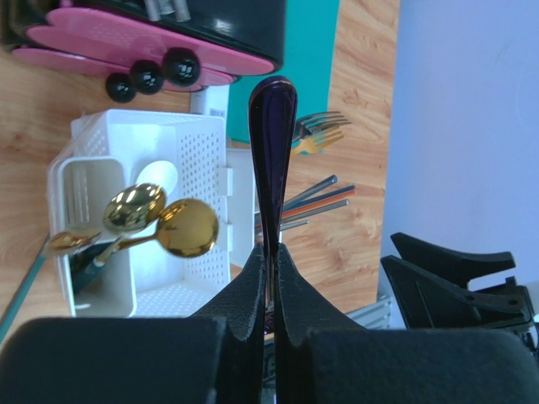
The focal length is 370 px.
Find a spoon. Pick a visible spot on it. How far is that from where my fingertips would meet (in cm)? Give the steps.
Where the fingertips would meet: at (271, 252), depth ~ 14.9 cm
Spoon: at (134, 208), depth ~ 22.7 cm
Ahead = object depth - fingertip depth = 22.7 - 14.9 = 7.8 cm
Right of the fingertips ~ -8.6 cm
Down from the fingertips ~ -1.7 cm
Distance = sqrt(ahead**2 + right**2 + down**2) = sqrt(7.8**2 + (-8.6)**2 + (-1.7)**2) = 11.7 cm
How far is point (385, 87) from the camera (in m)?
0.782
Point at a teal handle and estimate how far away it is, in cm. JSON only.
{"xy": [14, 306], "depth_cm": 34.4}
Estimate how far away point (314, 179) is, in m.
0.644
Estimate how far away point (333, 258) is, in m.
0.705
